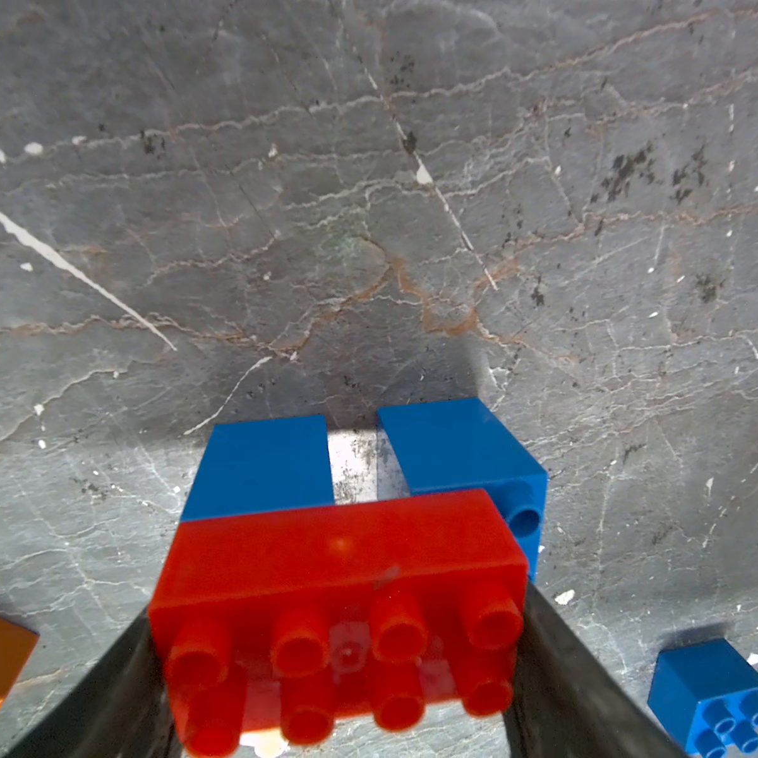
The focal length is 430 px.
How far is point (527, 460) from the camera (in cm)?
9.8
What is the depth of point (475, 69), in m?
0.100
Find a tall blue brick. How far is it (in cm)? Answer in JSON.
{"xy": [453, 446], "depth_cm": 10.5}
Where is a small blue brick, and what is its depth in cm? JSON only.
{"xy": [710, 709], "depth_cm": 16.2}
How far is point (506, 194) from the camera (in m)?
0.110
